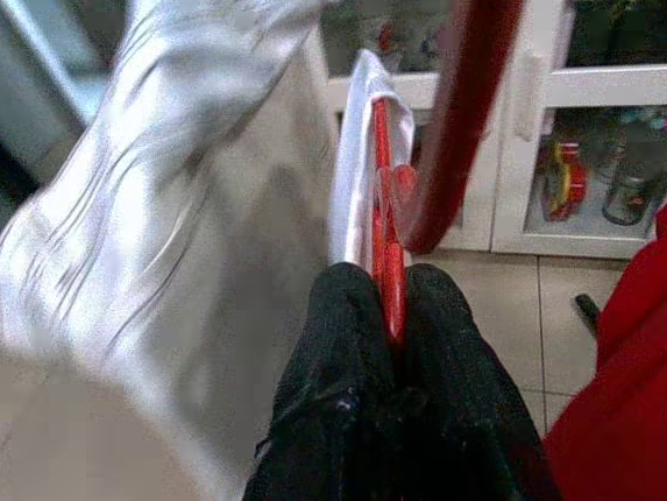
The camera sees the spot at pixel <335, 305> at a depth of 8 cm.
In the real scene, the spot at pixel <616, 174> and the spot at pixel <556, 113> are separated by 18 cm, point to point.
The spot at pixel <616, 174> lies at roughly 86 cm from the camera.
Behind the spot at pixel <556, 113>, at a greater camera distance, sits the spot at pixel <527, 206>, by 14 cm.
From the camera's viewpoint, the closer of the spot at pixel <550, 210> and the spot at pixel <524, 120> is the spot at pixel <524, 120>.
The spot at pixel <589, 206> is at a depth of 92 cm.
